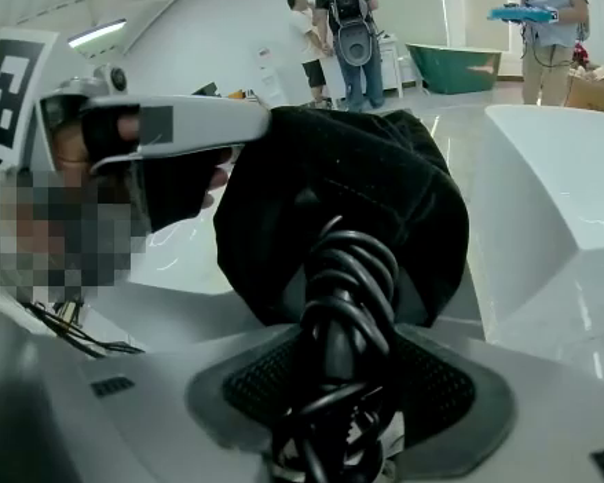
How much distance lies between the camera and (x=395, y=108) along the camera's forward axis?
2052 millimetres

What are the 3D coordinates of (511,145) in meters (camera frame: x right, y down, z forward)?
(0.646, -0.302, 0.401)

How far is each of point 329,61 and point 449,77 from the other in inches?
62.08

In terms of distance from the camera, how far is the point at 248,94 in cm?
320.7

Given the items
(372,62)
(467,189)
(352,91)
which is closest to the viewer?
(467,189)

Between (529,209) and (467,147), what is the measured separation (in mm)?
1285

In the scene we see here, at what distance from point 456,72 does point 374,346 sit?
10.320 ft

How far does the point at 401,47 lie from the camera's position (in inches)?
79.47

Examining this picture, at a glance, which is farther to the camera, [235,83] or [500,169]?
[235,83]

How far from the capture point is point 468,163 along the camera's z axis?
1.131 meters

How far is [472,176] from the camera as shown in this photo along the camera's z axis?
41.37 inches

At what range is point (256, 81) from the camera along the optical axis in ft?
9.823

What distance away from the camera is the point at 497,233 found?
0.583 m

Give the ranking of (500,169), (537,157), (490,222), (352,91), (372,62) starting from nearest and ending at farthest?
(537,157), (500,169), (490,222), (372,62), (352,91)

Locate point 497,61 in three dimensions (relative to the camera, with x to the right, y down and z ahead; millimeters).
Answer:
(2307, -2273, 1271)

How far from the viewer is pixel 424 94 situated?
205.8 cm

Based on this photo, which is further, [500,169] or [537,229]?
[500,169]

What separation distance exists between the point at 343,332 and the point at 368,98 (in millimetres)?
2950

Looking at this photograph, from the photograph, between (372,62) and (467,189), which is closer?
(467,189)

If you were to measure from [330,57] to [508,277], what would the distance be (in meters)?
3.000

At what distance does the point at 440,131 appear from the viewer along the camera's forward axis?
1468mm

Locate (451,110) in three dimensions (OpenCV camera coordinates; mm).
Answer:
(1578, -1439, 1608)

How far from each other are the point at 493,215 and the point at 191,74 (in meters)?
4.764
